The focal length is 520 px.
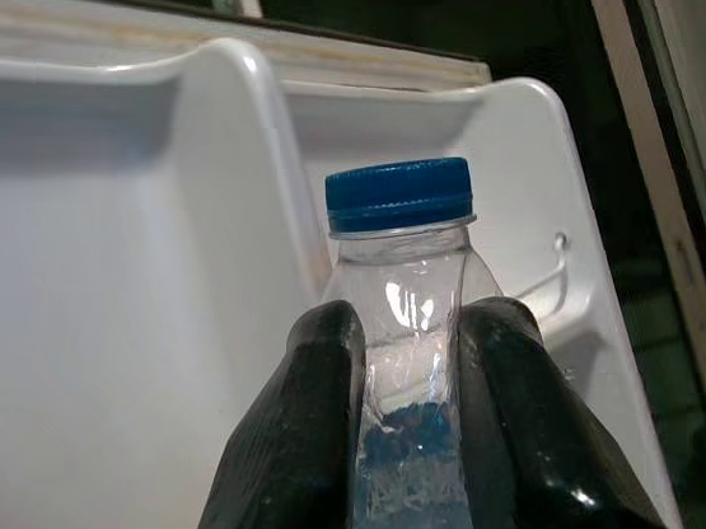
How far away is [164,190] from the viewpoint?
0.168m

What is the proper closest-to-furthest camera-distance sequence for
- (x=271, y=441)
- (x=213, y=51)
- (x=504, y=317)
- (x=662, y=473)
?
(x=271, y=441), (x=504, y=317), (x=213, y=51), (x=662, y=473)

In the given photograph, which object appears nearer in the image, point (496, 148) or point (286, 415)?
point (286, 415)

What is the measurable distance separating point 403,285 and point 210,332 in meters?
0.088

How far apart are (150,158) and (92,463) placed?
93 millimetres

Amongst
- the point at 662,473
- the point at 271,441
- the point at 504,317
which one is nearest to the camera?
the point at 271,441

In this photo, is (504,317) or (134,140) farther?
(134,140)

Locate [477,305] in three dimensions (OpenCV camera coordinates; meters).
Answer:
(0.022, 0.007, 0.093)

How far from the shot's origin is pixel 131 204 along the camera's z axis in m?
0.165

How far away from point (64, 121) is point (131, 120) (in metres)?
0.018

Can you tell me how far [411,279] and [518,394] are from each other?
0.036m

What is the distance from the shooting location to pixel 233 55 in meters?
0.143

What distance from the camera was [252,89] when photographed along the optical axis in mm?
140

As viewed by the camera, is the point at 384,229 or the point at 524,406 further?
the point at 384,229

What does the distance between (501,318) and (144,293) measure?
0.379 ft

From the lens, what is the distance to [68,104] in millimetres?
151

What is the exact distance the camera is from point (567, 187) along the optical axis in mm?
248

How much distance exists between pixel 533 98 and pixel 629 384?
0.478 ft

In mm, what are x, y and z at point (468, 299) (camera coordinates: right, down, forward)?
(22, 7, 97)

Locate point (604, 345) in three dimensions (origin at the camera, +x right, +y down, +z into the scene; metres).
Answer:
(0.117, 0.037, 0.236)

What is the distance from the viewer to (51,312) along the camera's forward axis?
145 mm

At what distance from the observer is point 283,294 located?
14.3cm

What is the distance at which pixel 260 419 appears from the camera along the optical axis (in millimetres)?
66
